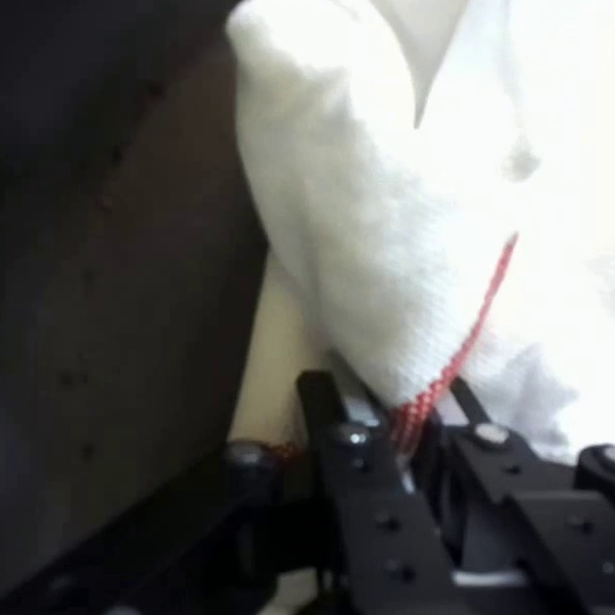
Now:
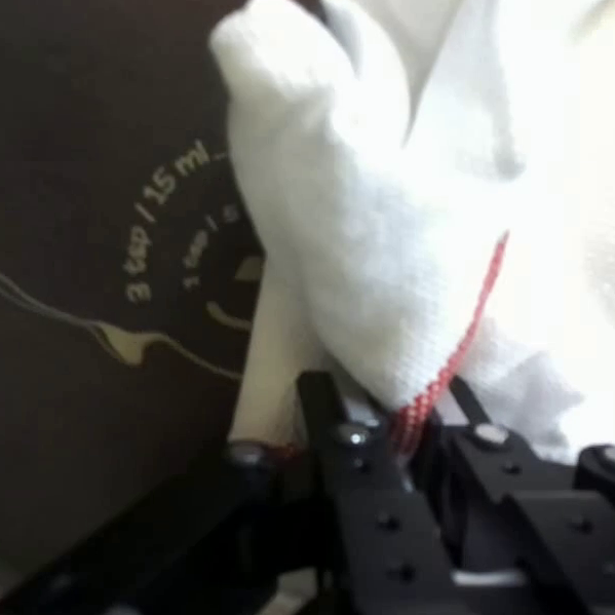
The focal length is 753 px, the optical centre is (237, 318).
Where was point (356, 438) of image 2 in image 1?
on the gripper
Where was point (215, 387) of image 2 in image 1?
moved
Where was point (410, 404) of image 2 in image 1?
moved
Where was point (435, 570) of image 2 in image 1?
on the gripper
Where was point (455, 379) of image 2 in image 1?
moved
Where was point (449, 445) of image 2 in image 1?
on the gripper
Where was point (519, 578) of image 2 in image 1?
on the gripper
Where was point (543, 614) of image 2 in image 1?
on the gripper
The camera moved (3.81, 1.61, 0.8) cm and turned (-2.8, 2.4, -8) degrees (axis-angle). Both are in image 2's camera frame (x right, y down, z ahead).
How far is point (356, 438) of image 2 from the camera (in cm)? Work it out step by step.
In image 1: it moves with the camera, so can't triangulate
Depth by eye ≈ 12.7 cm
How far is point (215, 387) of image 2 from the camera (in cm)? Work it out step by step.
In image 1: it moved, so can't triangulate
Depth by eye ≈ 18.0 cm
